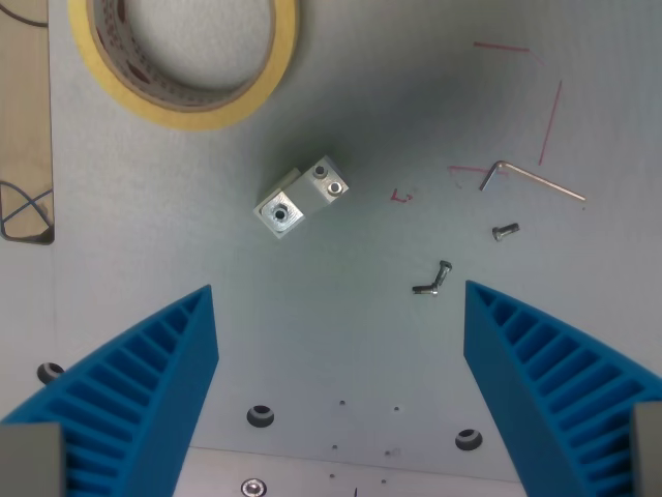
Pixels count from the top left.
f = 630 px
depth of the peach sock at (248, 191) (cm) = peach sock not visible
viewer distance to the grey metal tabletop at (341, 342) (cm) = 40
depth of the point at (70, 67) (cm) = 33
